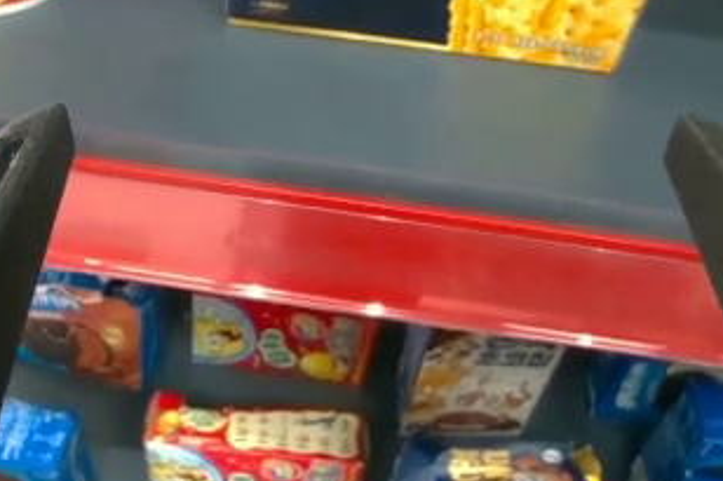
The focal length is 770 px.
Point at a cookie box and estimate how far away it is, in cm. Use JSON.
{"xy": [254, 458], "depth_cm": 52.2}
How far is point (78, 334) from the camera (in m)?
0.605
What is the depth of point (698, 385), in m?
0.542
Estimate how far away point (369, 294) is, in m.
0.245
